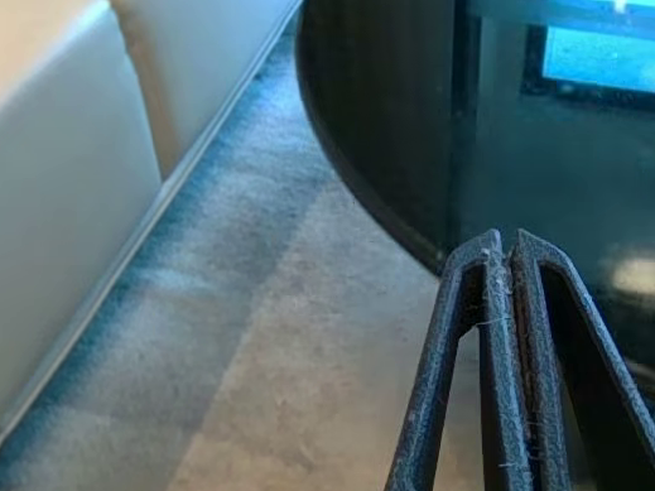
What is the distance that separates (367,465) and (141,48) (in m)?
0.533

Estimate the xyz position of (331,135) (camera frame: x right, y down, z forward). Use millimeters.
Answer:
(4, -79, 624)

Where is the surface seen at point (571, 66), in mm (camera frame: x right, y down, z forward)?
(203, -148, 678)

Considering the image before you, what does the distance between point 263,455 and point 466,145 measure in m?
0.496

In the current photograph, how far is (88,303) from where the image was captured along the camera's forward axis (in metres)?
0.958

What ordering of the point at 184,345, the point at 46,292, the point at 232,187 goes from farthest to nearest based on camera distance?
the point at 232,187
the point at 184,345
the point at 46,292

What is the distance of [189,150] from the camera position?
1149 mm

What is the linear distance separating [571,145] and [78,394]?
70.6 centimetres

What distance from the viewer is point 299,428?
3.185 ft

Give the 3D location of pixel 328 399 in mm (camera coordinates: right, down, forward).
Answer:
(3, 189, 998)

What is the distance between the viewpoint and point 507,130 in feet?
2.029

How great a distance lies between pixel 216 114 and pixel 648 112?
0.697m

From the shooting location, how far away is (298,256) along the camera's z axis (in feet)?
3.885

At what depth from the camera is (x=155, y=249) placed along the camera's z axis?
1.224 metres

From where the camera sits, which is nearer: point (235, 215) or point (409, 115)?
point (409, 115)

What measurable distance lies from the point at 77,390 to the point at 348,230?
1.395ft

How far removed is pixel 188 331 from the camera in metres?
1.103

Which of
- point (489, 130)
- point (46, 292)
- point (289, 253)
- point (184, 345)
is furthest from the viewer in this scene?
point (289, 253)

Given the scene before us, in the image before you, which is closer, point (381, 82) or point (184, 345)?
point (381, 82)

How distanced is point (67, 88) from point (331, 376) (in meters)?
0.439

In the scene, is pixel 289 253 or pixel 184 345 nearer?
pixel 184 345

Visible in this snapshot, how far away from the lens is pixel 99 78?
90.6cm

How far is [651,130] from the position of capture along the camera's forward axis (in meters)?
0.605
